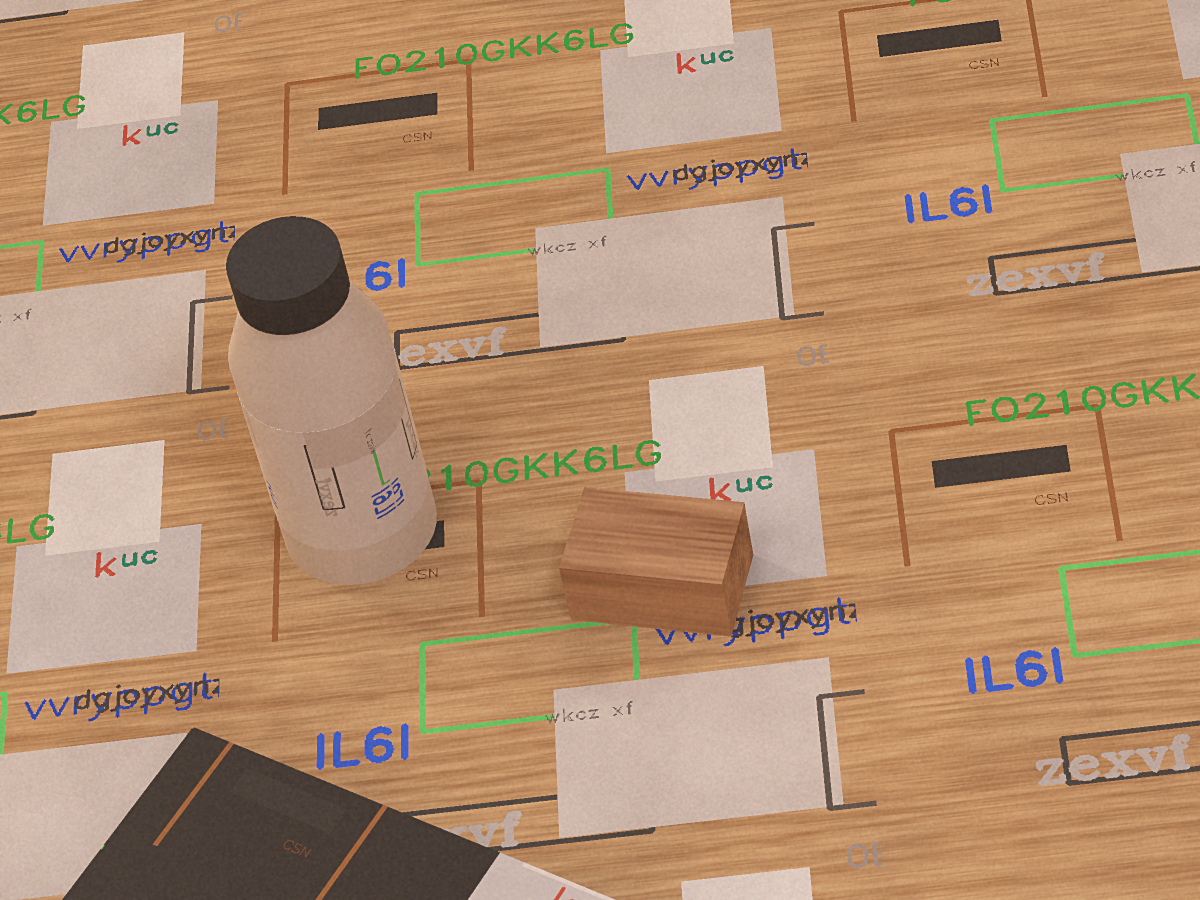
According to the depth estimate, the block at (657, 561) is 101.1 centimetres from the camera.
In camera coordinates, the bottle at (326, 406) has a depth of 99.5 centimetres.
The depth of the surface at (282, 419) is 100.0 centimetres.
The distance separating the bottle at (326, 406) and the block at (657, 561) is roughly 9.7 centimetres.
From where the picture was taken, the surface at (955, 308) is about 108.6 centimetres away.
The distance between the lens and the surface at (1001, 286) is 108.9 centimetres.
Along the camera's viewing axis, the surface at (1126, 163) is 111.4 centimetres out.
